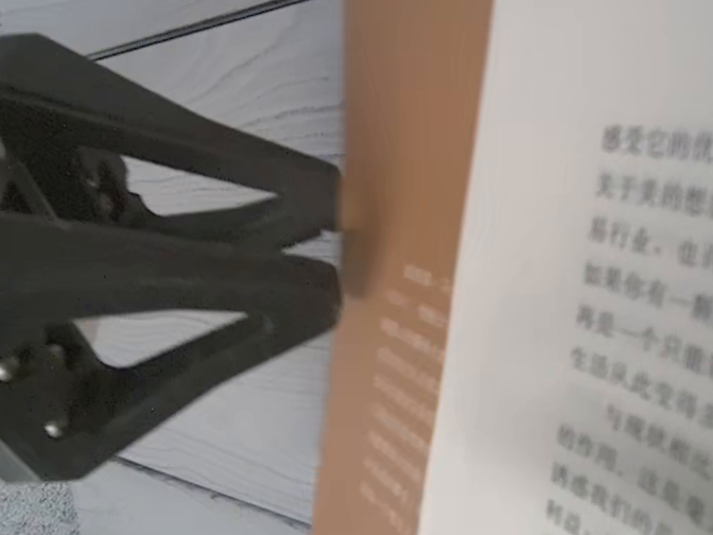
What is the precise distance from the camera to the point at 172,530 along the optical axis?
0.62 metres

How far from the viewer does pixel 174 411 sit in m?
0.16

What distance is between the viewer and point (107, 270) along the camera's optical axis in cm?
13.8

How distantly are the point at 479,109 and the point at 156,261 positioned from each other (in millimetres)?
66

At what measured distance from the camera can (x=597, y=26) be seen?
0.10 metres

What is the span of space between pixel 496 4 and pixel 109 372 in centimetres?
10.8

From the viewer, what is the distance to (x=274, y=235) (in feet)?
0.54

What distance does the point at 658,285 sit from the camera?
3.72 inches

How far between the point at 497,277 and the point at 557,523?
40 mm

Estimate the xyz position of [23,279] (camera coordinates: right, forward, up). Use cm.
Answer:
(-5.8, 13.3, -0.3)

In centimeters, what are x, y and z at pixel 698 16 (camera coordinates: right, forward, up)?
(4.3, 8.7, 2.9)

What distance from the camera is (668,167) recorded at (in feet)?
0.30

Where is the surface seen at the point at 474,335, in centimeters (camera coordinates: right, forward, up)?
(2.2, 12.8, -1.2)

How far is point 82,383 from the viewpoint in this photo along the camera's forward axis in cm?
15.8

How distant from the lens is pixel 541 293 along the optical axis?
11.3cm

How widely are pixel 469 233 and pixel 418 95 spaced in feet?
0.10

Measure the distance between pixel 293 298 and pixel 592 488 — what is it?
0.225 feet

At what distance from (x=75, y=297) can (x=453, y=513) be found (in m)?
0.08
